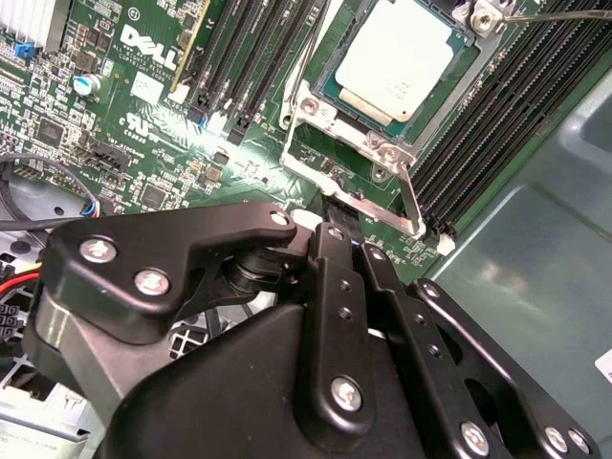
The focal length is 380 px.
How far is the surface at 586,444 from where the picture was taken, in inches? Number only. 3.4
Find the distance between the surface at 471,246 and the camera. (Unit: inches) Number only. 8.3
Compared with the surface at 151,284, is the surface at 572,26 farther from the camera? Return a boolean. True
